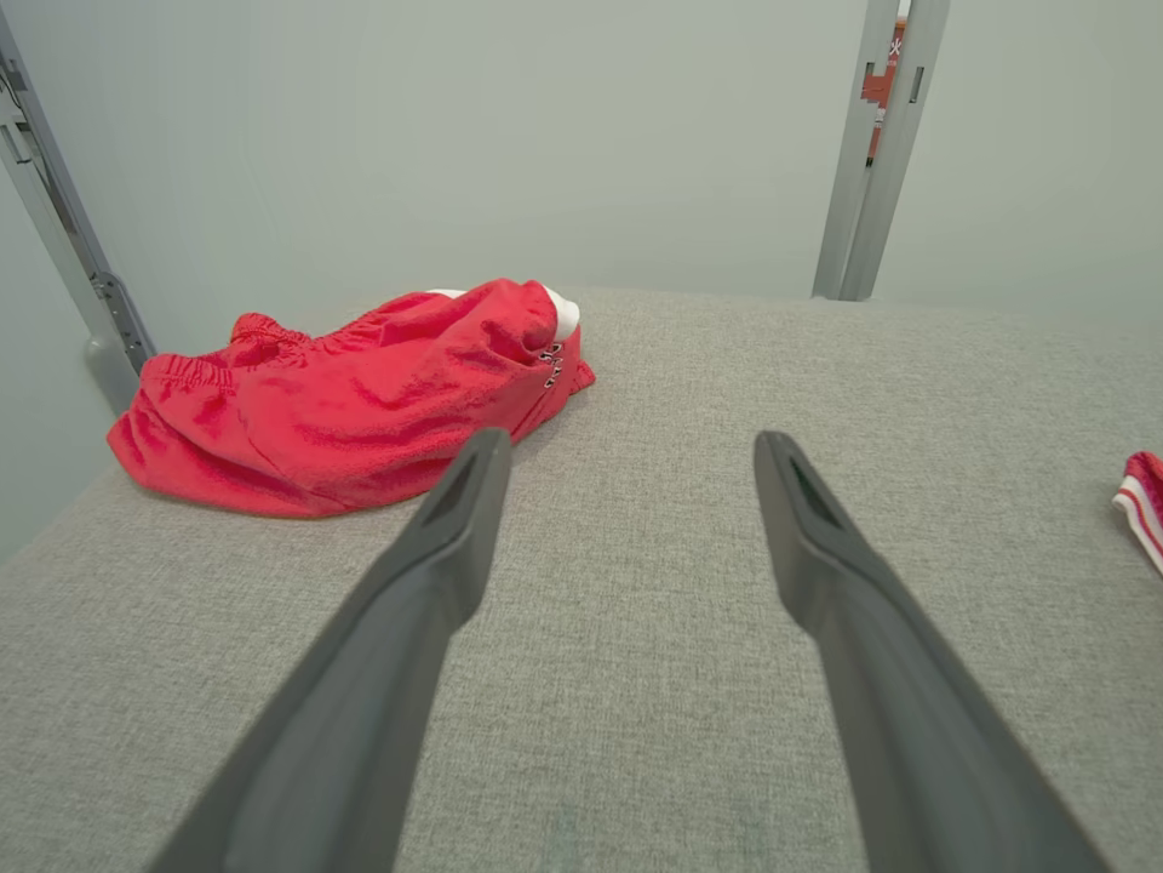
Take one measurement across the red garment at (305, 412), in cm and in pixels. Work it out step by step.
Actual size ≈ 24.7 cm
Edges: (108, 439), (591, 373)
Size in pixels = √((591 − 108)² + (439 − 373)²) = 487 px
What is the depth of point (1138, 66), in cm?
58.1
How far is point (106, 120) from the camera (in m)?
0.707
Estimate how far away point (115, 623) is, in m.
0.213
